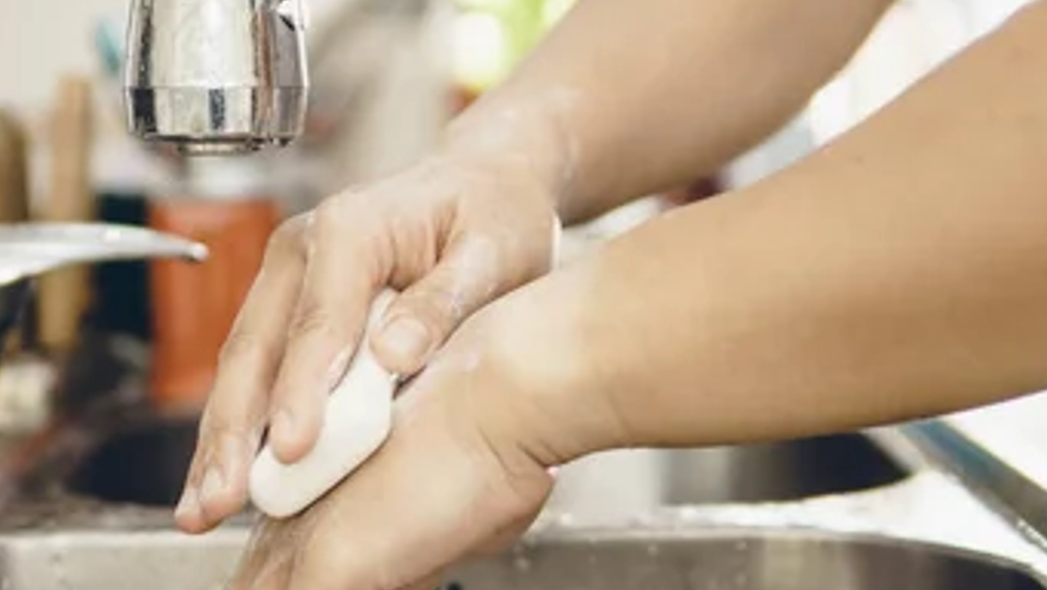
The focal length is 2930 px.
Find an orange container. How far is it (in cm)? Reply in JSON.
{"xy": [201, 287], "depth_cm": 135.0}
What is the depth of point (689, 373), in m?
0.76
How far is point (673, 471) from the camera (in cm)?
132.5
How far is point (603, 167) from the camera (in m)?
0.97
